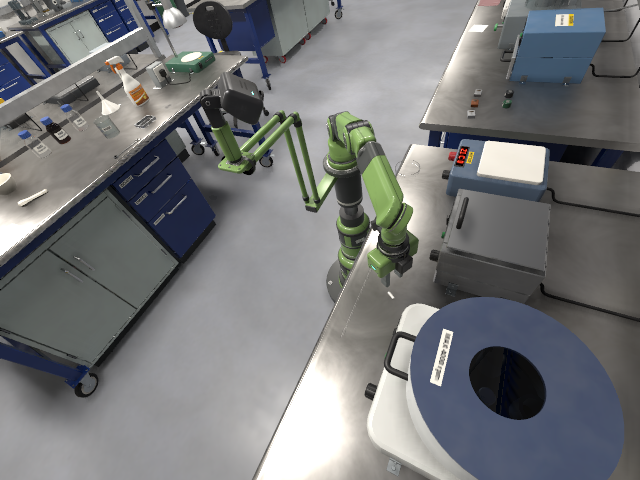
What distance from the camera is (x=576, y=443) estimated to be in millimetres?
386

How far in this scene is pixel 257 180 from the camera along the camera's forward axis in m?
2.674

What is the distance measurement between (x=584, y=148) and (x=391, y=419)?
1.873 m

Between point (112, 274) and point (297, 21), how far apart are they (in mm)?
4041

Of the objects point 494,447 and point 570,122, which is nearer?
point 494,447

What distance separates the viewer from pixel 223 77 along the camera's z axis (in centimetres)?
52.0

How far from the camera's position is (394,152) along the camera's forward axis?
8.490 feet

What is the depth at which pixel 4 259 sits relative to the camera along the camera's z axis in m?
1.213

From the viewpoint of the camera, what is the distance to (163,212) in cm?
189.0

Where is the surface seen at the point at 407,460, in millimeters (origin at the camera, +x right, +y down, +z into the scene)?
(149, 376, 513)

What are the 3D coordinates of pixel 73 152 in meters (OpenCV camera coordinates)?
(-1.350, -0.479, 1.650)

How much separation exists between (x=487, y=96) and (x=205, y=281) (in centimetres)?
193.6

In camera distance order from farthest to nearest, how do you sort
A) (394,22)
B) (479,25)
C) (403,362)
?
(394,22)
(479,25)
(403,362)

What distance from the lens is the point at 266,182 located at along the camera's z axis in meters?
2.636

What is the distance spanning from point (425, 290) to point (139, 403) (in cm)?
170.7

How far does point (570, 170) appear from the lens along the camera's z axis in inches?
38.49

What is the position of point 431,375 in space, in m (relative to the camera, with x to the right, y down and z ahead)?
(0.171, 0.207, 0.461)

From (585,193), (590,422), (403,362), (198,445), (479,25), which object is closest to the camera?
(590,422)

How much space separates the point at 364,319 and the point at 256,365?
1.111 meters

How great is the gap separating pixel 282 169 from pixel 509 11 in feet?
6.014

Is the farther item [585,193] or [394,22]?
[394,22]

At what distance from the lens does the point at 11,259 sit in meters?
1.263

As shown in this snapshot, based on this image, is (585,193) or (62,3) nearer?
(585,193)
